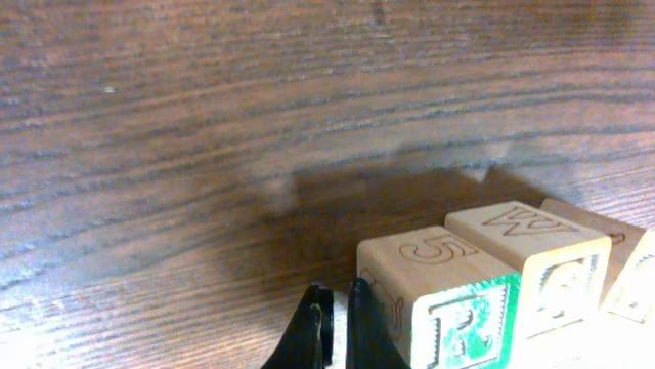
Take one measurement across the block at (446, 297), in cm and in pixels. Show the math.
Physical size: about 3.4 cm
Opposite edges: (376, 297), (517, 297)
Size in the image = 517 - 376 = 141 px
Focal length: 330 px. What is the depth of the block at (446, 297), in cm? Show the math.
Distance = focal length * physical size / size in the image = 330 * 3.4 / 141 = 8.0 cm
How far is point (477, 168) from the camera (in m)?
0.106
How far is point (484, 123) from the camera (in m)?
0.102
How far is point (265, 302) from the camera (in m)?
0.095
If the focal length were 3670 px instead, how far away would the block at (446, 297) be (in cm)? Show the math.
Distance = focal length * physical size / size in the image = 3670 * 3.4 / 141 = 88.5 cm
